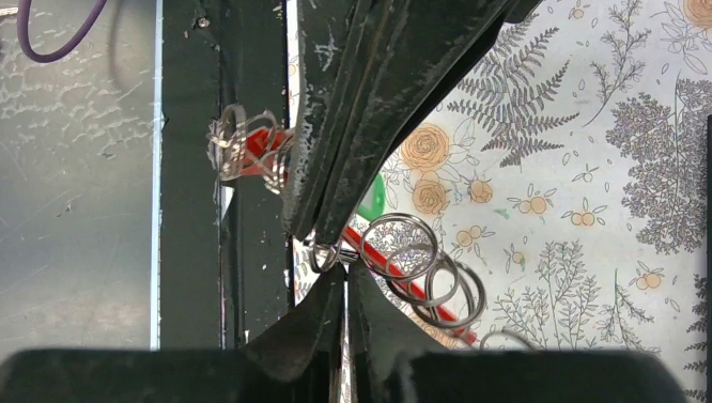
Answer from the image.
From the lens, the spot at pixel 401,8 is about 8.1 cm away.
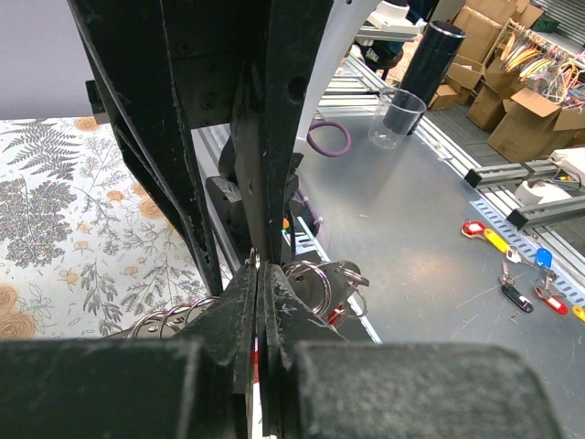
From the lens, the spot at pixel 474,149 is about 272.9 cm away.
